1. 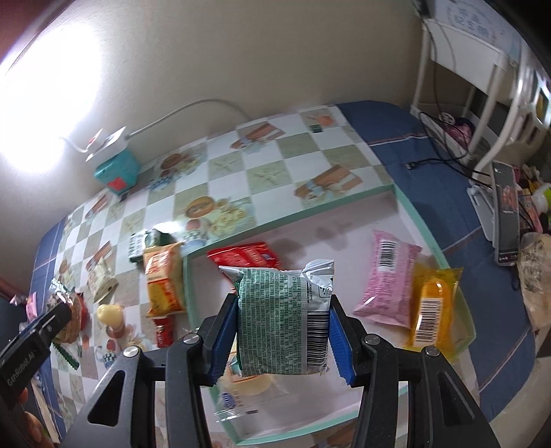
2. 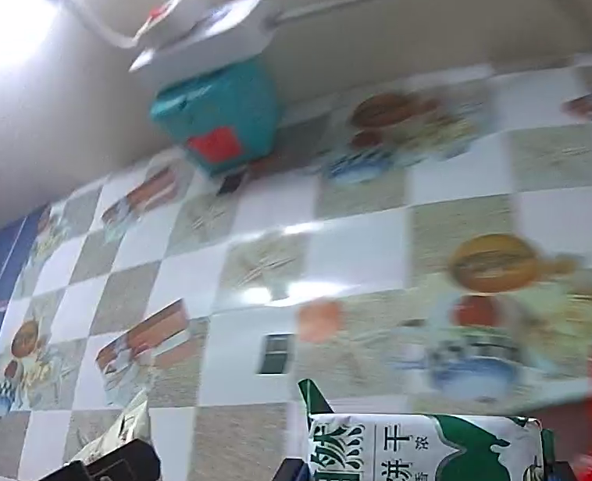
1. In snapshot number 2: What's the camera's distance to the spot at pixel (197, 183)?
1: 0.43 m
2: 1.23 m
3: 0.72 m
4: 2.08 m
1
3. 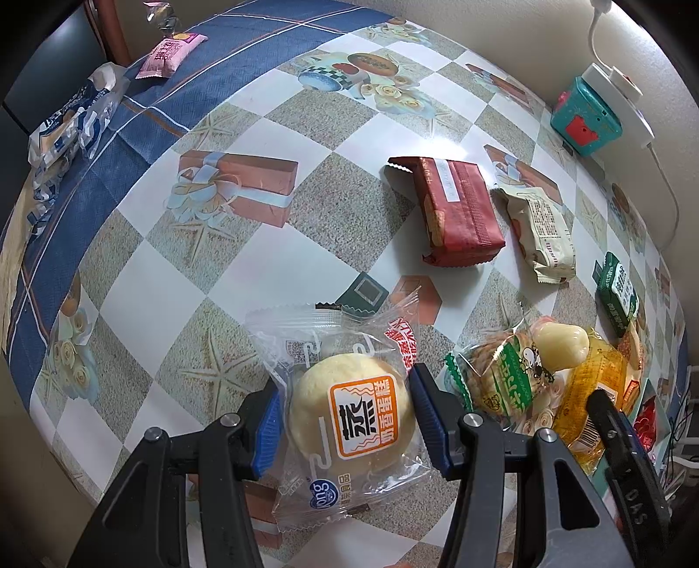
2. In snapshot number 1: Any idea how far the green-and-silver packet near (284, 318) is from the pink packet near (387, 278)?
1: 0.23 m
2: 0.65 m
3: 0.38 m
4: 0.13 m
4
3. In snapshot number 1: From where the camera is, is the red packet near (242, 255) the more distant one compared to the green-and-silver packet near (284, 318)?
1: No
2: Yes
2
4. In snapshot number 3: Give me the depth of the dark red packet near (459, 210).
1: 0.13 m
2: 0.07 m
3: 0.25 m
1
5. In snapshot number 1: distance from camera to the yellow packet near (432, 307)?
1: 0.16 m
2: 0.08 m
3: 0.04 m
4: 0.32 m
1
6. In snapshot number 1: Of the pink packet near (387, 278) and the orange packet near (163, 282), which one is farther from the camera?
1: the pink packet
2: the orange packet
2
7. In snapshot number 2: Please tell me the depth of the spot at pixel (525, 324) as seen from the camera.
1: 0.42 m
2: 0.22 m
2
